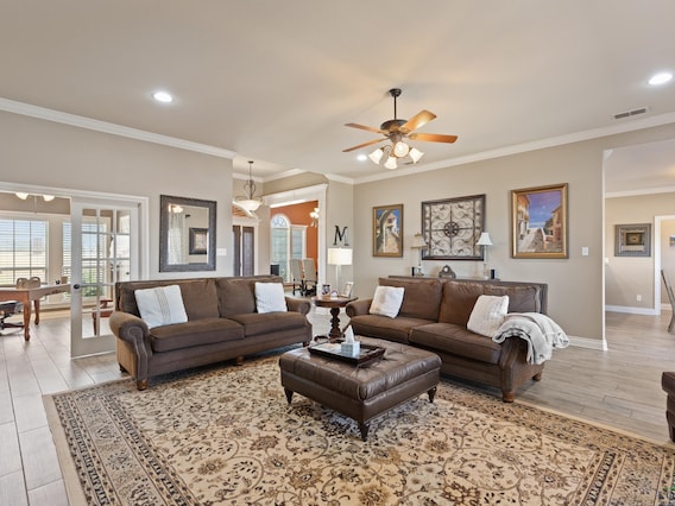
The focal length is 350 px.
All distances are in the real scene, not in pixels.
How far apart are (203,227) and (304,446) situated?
13.0 ft

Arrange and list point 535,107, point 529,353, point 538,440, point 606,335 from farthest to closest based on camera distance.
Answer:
point 606,335 > point 535,107 > point 529,353 > point 538,440

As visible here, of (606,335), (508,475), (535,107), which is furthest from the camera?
(606,335)

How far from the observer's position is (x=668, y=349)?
4.45 meters

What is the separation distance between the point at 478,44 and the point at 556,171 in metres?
2.98

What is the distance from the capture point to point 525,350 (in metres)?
2.93

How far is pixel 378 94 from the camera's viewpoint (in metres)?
3.54

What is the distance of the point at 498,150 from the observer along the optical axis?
17.5 feet

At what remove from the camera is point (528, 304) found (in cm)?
357

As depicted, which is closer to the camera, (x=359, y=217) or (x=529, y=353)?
(x=529, y=353)

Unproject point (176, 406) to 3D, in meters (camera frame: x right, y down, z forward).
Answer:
(-1.31, 1.26, 2.89)

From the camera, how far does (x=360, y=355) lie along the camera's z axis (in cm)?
268

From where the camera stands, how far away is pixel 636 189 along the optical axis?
738 centimetres

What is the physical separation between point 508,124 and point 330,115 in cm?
222

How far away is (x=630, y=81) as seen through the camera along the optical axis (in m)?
3.17

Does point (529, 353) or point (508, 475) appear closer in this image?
point (508, 475)

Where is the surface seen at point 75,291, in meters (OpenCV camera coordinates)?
(-3.14, 0.46, 4.30)

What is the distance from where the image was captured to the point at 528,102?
12.0 feet

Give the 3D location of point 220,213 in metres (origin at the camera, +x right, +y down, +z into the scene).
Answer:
(-1.83, -0.63, 5.56)

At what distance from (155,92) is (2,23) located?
3.79ft

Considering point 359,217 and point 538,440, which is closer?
point 538,440

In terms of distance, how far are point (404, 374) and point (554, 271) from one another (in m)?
3.53

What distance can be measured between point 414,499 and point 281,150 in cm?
494
